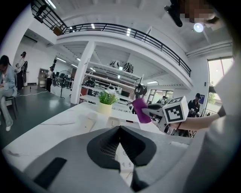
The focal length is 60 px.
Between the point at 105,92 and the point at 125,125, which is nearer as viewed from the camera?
the point at 125,125

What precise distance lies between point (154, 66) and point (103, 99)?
9.931ft

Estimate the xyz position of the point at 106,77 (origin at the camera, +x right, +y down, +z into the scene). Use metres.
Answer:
(-1.163, -1.778, 4.813)

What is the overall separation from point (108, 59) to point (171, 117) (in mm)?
3945

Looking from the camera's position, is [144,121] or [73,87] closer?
[144,121]

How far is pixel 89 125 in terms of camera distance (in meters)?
0.227

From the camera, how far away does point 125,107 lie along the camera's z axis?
218.3 cm

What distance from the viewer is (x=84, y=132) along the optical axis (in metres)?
0.175

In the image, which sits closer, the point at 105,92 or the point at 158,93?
the point at 105,92

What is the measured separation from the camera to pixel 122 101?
2771 millimetres

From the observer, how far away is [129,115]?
544mm

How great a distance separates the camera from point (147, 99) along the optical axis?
184.48 inches

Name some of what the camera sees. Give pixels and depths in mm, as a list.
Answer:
- phone (129, 121): 271 mm
- cloth (140, 110): 283 mm

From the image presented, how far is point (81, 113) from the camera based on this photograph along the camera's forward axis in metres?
0.320

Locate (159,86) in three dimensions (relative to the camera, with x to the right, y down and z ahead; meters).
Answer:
(3.315, -0.881, 4.112)

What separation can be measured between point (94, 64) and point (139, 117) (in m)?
2.088

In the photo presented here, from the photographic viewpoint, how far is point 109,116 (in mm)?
410

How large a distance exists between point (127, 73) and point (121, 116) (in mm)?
1626
